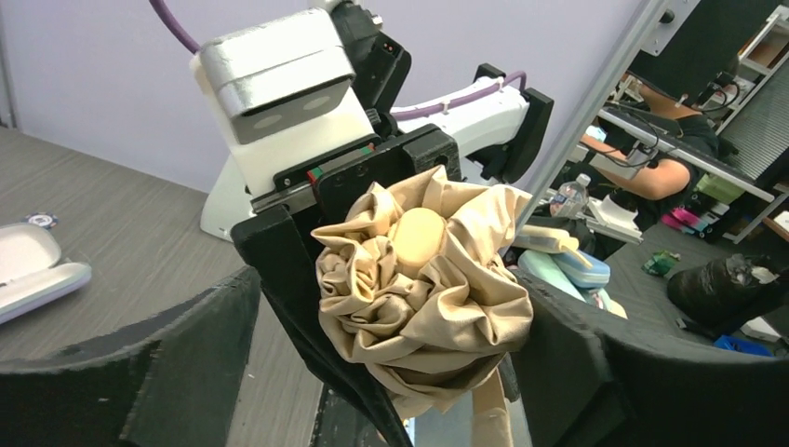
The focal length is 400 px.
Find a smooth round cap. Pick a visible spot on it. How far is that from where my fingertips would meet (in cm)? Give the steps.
Where the fingertips would meet: at (385, 274), depth ≈ 14.9 cm
Smooth round cap: at (417, 237), depth ≈ 12.2 cm
Ahead = object depth − fingertip depth = 12.2 − 14.9 = -2.7 cm
Right of the fingertips ≈ 1.0 cm
Down from the fingertips ≈ -1.4 cm
Straight-line distance = √(ahead² + right² + down²) = √((-2.7)² + 1.0² + (-1.4)²) = 3.2 cm
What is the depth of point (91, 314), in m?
0.522
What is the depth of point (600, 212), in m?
1.285
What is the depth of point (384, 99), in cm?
23.9
